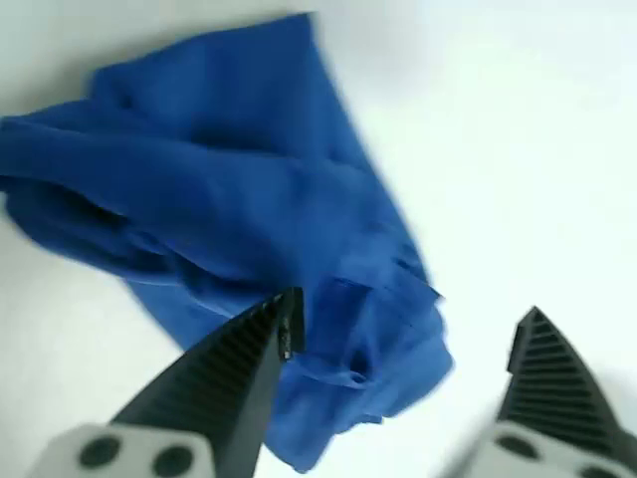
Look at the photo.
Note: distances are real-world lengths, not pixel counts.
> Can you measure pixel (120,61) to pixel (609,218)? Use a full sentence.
Taking depth into account, pixel (120,61) and pixel (609,218) are 22.5 centimeters apart.
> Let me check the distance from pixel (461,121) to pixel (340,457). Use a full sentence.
Between pixel (461,121) and pixel (340,457), the distance is 17.0 centimeters.
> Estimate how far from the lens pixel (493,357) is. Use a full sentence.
Along the camera's viewing axis, pixel (493,357) is 22.5 centimeters out.
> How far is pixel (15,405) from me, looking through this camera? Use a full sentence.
Pixel (15,405) sits 19.3 centimeters from the camera.
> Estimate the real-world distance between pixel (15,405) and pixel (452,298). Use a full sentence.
Measured point to point, pixel (15,405) and pixel (452,298) are 20.0 centimeters apart.
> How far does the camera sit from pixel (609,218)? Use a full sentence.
Pixel (609,218) has a depth from the camera of 21.7 centimeters.
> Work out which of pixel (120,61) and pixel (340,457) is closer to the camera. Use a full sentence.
For pixel (120,61) versus pixel (340,457), closer to the camera is pixel (120,61).
